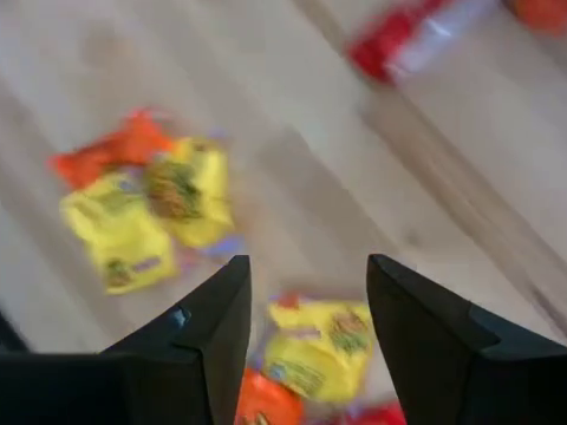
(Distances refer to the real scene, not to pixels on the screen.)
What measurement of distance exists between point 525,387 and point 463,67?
17.4cm

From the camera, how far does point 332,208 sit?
217 millimetres

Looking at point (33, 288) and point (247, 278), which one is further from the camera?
point (33, 288)

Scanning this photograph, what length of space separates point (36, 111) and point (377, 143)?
0.764 ft

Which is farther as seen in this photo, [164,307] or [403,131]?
[164,307]

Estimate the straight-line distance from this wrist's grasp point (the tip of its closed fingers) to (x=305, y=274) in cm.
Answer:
12.1

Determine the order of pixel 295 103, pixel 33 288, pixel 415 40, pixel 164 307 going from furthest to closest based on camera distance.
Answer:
pixel 33 288 > pixel 164 307 > pixel 295 103 > pixel 415 40

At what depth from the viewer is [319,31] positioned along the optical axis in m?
0.202

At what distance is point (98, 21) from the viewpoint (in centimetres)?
23.9

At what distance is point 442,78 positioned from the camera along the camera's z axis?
19.0 cm

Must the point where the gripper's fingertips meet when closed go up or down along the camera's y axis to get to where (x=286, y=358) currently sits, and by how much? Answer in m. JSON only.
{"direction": "down", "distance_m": 0.068}

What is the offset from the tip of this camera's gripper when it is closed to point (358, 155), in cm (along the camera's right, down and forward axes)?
(3.0, -4.9, 9.9)

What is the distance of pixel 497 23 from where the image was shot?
17.9cm

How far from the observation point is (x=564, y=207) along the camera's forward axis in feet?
0.605

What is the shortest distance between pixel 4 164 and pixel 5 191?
0.81 inches

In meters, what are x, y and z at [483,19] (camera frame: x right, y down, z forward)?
(0.095, -0.091, 0.180)

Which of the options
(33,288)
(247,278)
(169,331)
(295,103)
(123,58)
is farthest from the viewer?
(33,288)

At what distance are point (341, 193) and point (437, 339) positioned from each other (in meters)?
0.147

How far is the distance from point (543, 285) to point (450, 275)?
0.144 ft

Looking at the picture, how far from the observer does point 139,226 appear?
24.1 centimetres

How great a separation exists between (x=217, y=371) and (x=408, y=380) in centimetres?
4.3

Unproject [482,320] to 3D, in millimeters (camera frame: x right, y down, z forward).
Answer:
(36, 19, 69)

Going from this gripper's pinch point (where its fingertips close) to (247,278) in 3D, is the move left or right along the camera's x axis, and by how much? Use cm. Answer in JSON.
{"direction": "left", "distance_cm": 1.9}

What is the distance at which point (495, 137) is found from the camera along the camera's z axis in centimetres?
18.8

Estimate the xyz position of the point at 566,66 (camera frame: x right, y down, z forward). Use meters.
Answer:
(0.130, -0.067, 0.174)

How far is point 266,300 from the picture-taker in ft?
0.783
